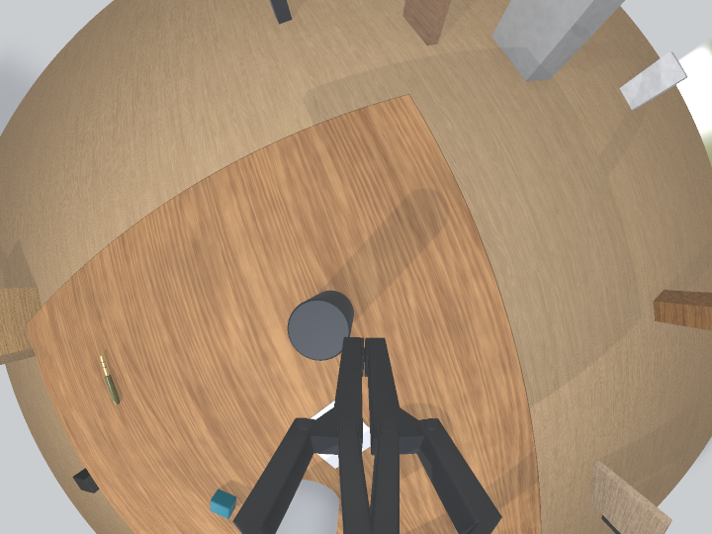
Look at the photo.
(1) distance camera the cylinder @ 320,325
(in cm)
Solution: 17.6 centimetres.
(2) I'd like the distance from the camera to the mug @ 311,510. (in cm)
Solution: 20.2 centimetres.
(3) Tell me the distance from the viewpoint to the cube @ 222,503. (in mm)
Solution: 228 millimetres.
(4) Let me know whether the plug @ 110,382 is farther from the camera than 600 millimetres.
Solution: No.
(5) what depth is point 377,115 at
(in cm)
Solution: 25.2 centimetres.
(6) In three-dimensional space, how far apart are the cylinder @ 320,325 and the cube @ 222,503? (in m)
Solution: 0.299 metres.
